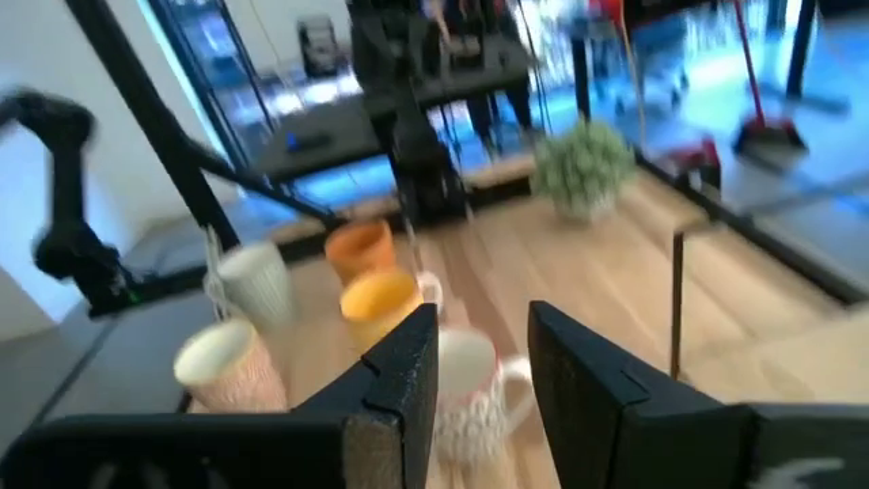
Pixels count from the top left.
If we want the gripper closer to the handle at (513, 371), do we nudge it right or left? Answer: right
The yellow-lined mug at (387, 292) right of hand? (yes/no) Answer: no
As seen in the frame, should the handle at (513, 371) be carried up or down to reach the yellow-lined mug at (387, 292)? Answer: up
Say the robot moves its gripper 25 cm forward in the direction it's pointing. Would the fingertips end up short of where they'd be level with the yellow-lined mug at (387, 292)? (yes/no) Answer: yes
